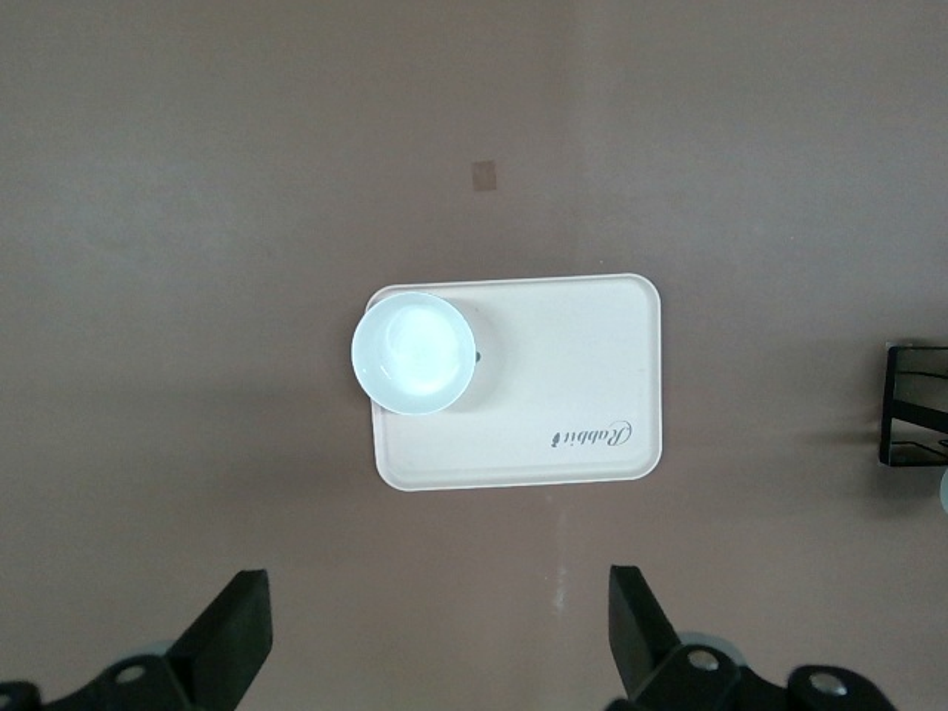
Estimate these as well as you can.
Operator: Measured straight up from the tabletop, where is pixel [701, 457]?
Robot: 0.0 centimetres.
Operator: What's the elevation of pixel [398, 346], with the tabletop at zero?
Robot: 1.8 centimetres.
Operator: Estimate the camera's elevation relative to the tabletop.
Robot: 60.3 centimetres.
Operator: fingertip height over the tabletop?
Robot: 44.8 centimetres.
